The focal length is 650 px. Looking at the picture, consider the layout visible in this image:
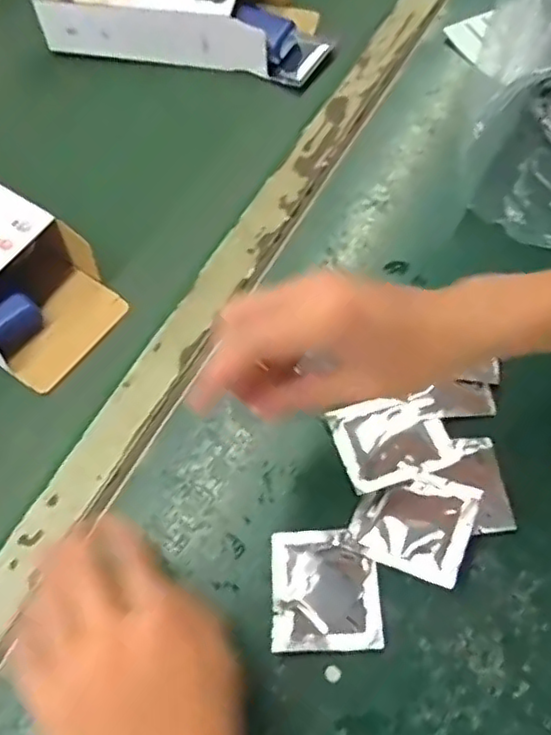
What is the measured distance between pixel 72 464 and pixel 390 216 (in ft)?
0.991

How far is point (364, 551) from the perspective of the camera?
39.2 centimetres

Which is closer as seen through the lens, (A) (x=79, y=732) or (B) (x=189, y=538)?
(A) (x=79, y=732)

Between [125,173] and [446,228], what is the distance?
0.354 m

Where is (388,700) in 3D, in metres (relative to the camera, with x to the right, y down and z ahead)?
(0.063, 0.185, 0.359)

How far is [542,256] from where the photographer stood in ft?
1.563

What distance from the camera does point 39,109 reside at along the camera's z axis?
25.39 inches

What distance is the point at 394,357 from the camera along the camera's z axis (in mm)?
314

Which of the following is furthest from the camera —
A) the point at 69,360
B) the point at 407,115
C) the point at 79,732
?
the point at 407,115

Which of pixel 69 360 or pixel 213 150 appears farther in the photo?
pixel 213 150

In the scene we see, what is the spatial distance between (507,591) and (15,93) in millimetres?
623

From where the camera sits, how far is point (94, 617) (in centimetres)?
31.6

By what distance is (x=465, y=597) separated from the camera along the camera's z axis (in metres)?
0.377

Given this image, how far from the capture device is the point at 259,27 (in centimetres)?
58.8

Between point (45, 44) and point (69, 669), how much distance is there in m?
0.582

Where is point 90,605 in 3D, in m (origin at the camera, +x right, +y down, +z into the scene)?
(-0.090, 0.116, 0.319)

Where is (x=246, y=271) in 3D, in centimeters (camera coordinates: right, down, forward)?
(-2.2, -7.4, 49.8)

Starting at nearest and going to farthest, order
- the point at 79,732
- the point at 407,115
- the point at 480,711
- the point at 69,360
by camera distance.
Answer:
the point at 79,732
the point at 480,711
the point at 69,360
the point at 407,115

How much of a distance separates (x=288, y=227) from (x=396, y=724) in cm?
35.2

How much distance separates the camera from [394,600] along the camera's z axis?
1.243ft

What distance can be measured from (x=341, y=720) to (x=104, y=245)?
516 mm

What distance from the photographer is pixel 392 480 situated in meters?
0.406

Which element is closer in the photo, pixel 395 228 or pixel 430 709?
pixel 430 709
